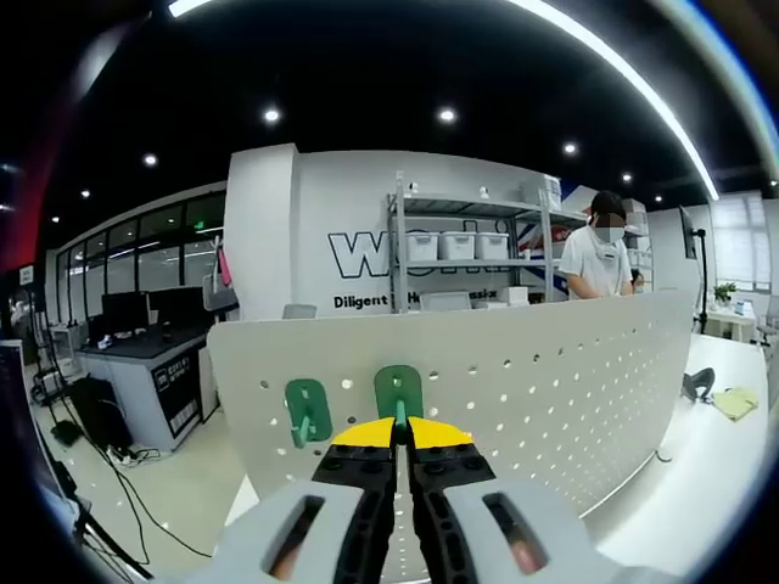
Q1. Is the green hook at pixel (398, 392) less than 1 cm wide? (yes/no)
A1. No

Q2. Would a person carrying the white pegboard at pixel (548, 377) over to the green hook at pixel (398, 392) have to move it toward the right or the left side of the photo?
A2. Left

